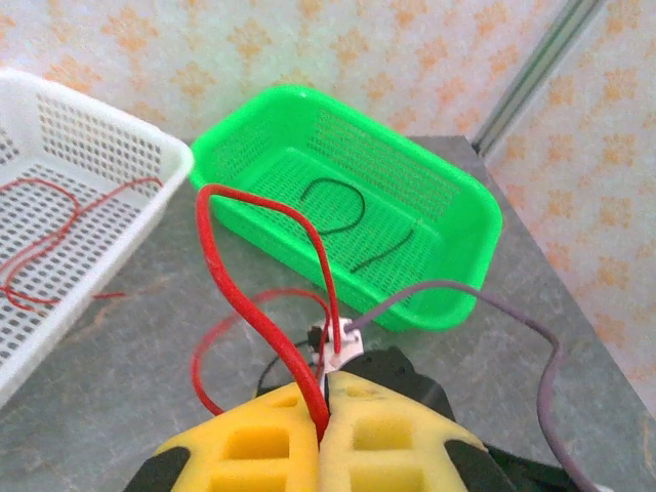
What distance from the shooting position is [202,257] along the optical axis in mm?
505

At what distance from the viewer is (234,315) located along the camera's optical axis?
1.549ft

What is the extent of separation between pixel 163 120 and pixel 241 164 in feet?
0.44

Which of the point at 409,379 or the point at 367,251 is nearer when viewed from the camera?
the point at 409,379

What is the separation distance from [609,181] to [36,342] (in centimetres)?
75.2

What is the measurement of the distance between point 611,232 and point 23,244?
80.8 centimetres

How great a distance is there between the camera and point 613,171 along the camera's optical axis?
61.0 centimetres

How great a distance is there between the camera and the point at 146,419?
1.277 feet

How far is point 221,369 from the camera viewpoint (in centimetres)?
43.4

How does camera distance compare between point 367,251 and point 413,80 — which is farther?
point 413,80

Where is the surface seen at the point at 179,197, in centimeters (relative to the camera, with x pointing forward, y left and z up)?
(54.8, 19.5, 6.8)

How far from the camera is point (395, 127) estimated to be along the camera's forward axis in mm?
734

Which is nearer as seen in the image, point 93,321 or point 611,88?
point 93,321

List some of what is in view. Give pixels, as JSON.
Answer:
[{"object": "thin red cable", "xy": [208, 231]}]

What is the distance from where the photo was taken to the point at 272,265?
0.52 m

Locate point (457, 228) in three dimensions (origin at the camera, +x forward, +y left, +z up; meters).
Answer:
(0.590, -0.197, 0.028)

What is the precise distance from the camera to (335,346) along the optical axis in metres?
0.34

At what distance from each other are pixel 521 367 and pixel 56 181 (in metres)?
0.65
